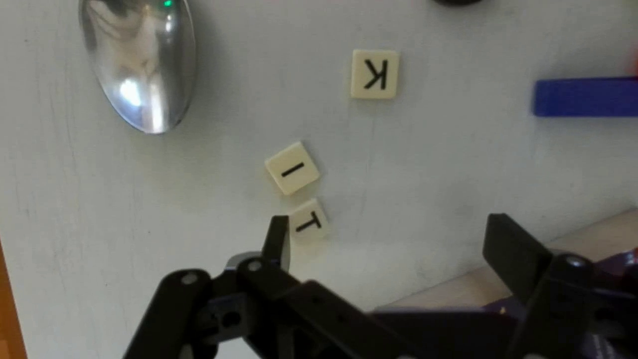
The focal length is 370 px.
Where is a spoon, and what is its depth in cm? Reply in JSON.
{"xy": [142, 59], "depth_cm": 12.5}
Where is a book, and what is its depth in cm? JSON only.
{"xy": [468, 291], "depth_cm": 17.2}
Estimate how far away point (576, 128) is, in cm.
16.1
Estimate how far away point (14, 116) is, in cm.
15.2
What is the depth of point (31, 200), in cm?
16.6
